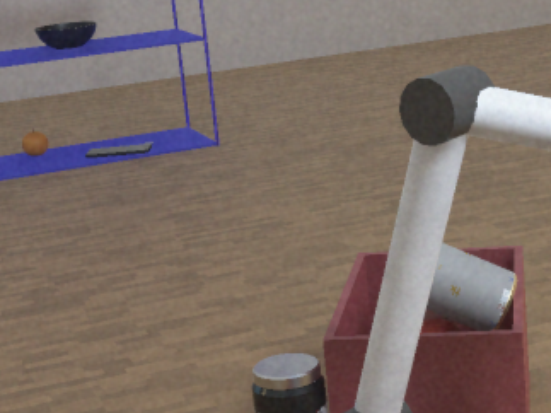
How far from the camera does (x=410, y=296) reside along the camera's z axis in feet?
3.718

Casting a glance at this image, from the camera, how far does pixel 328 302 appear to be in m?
1.975

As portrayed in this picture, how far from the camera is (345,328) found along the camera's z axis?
142.1 cm

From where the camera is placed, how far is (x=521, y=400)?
1310mm

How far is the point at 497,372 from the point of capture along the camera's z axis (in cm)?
130.7

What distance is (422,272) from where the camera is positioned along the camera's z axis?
1124mm

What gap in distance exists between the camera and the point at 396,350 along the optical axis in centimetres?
116.0
